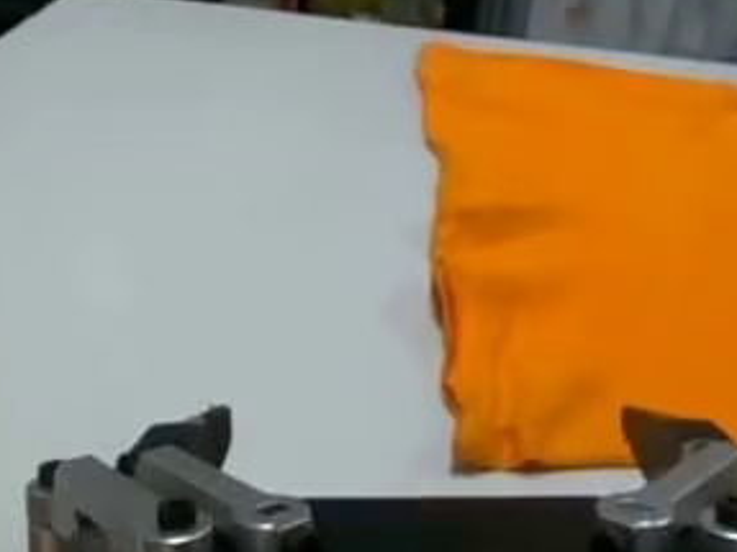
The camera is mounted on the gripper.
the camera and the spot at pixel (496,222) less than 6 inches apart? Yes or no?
No
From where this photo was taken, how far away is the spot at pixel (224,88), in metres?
About 0.530 metres
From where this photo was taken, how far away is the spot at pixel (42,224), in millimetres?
About 366 millimetres
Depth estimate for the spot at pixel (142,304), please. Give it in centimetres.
About 32.5 centimetres
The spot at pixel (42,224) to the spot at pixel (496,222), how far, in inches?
About 8.0 inches
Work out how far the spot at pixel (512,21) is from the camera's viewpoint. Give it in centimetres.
About 177.3 centimetres
